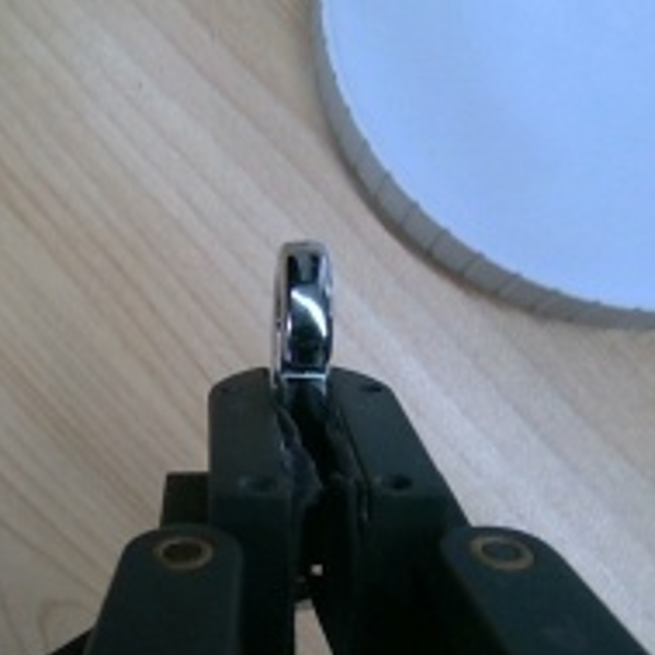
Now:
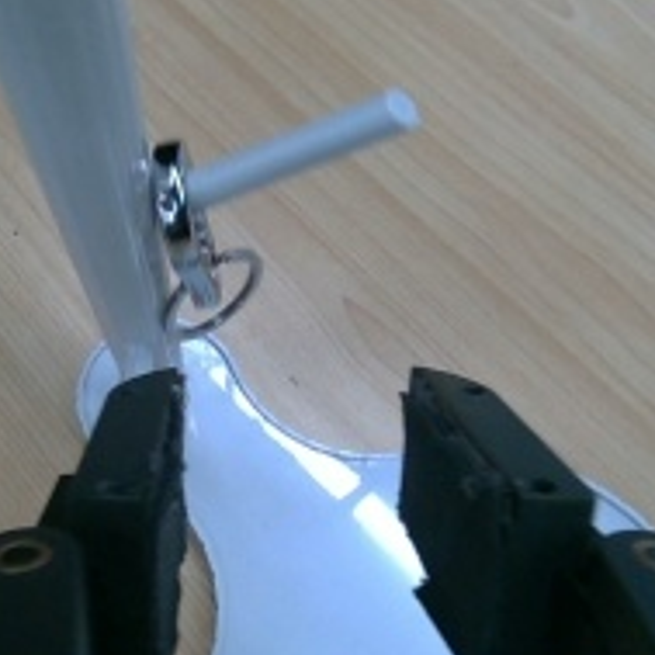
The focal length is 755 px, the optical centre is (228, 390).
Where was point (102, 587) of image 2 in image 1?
on the gripper
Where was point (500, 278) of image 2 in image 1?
out of view
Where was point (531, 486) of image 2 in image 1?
on the gripper
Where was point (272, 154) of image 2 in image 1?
out of view
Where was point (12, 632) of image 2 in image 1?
on the gripper
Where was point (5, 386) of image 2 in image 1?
out of view
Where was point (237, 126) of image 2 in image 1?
out of view
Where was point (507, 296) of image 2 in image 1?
out of view
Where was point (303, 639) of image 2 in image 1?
out of view
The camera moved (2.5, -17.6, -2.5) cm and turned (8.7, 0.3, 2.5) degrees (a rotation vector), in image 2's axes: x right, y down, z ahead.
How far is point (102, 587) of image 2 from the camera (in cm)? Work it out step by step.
In image 1: it moves with the camera, so can't triangulate
Estimated depth ≈ 7.7 cm
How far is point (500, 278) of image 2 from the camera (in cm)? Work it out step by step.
In image 1: out of view, so can't triangulate
Estimated depth ≈ 29.6 cm
